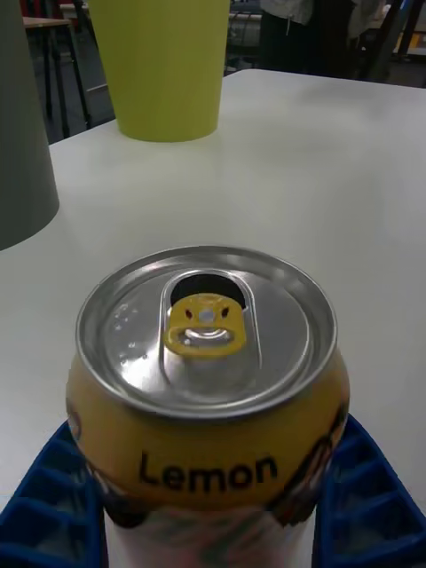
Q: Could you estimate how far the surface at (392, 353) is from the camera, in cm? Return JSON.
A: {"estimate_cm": 23.1}
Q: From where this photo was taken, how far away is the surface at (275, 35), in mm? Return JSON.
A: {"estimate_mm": 1473}
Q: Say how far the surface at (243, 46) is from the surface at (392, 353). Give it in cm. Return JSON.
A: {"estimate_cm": 268.3}
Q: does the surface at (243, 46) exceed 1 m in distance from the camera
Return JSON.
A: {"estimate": true}
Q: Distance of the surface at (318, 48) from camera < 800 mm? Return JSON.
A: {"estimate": false}
